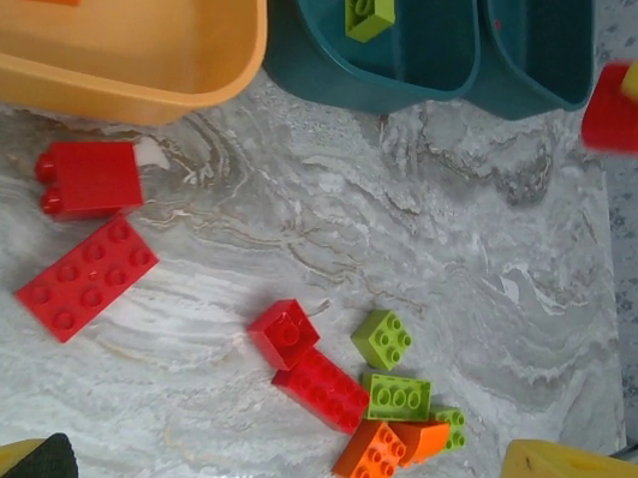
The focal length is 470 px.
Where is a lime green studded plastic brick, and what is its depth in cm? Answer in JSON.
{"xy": [382, 341], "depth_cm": 33.2}
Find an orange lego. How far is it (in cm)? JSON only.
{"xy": [365, 465], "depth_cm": 31.8}
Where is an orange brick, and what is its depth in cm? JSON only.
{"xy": [424, 438], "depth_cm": 33.5}
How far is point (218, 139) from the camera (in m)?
0.292
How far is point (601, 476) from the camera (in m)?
0.072
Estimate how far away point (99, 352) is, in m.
0.247
